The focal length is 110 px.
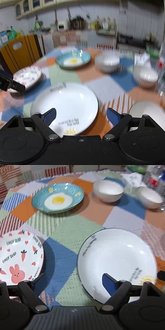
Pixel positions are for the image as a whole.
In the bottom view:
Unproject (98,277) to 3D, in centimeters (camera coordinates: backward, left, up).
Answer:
(-26.8, -3.9, -7.3)

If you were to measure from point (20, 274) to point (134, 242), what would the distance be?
33.2 cm

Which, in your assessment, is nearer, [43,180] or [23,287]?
[23,287]

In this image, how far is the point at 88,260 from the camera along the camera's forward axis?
0.28 metres

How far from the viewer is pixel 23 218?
0.38 metres

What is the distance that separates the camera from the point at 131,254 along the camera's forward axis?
30.2 centimetres

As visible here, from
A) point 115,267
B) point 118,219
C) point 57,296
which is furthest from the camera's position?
point 118,219

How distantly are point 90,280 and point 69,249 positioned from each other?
10.5 centimetres

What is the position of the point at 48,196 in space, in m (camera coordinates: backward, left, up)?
(-0.435, 0.139, 0.219)

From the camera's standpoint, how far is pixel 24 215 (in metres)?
0.39

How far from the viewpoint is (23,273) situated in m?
0.27

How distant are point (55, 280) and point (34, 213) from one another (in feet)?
0.89

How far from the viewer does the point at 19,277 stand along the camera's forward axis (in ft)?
0.87

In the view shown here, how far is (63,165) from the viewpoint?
1.02m

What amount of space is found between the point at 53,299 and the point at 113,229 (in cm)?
24.5

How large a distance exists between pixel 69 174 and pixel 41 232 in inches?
17.21

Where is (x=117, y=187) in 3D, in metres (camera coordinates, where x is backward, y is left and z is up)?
(-0.414, -0.152, 0.248)

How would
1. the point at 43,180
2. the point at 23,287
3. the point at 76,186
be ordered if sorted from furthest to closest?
the point at 43,180 → the point at 76,186 → the point at 23,287

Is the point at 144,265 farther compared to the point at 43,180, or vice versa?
the point at 43,180

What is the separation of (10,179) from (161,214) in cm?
143.7

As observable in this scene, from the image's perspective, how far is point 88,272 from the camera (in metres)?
0.27

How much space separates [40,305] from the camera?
6.2 centimetres

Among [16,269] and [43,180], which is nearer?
[16,269]
